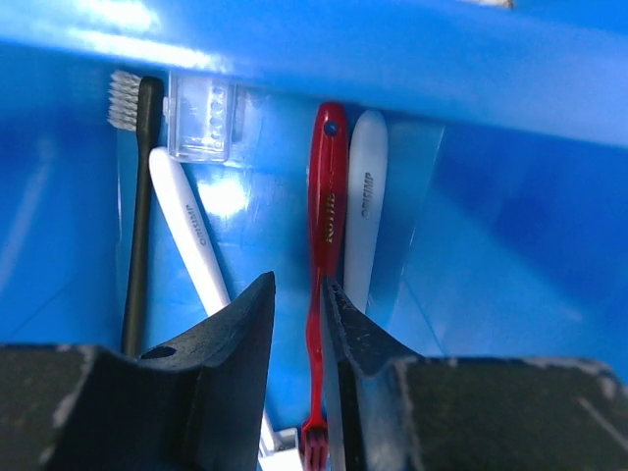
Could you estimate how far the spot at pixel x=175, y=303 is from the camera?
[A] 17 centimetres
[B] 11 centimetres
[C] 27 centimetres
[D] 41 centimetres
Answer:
[A] 17 centimetres
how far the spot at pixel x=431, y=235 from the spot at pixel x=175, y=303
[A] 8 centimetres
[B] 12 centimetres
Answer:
[B] 12 centimetres
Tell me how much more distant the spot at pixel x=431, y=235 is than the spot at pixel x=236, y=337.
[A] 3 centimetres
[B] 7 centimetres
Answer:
[B] 7 centimetres
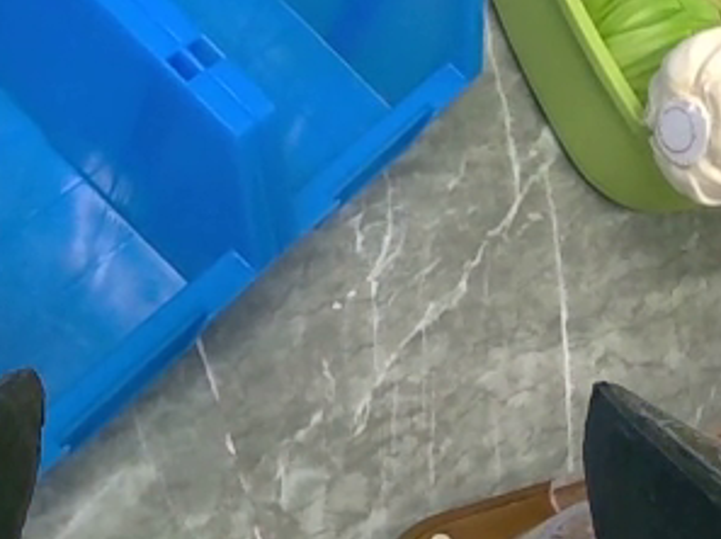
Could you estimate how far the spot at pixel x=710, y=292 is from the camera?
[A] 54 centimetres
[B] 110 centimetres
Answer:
[A] 54 centimetres
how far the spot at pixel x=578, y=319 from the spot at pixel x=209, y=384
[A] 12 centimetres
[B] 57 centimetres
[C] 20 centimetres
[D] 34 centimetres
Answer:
[C] 20 centimetres
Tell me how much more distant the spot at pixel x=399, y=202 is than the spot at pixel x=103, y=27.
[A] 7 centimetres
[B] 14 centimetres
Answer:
[B] 14 centimetres
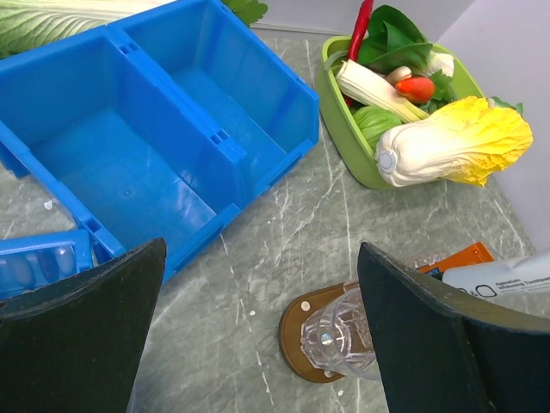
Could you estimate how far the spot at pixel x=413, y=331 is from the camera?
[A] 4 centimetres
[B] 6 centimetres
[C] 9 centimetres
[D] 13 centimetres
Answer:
[C] 9 centimetres
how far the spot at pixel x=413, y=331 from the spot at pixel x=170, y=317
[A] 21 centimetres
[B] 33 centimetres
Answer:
[B] 33 centimetres
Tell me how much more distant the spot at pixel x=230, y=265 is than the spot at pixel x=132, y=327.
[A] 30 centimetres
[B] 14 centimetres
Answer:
[A] 30 centimetres
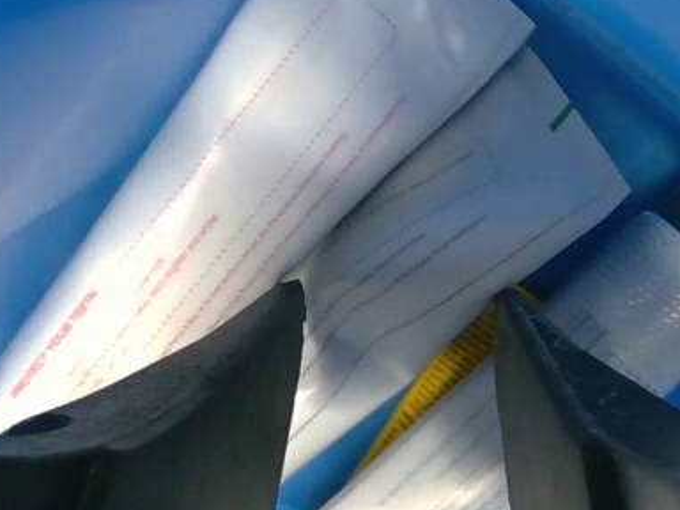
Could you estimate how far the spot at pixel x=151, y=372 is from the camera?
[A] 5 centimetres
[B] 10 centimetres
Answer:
[B] 10 centimetres
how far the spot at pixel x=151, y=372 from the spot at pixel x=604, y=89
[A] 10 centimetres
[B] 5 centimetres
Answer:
[A] 10 centimetres
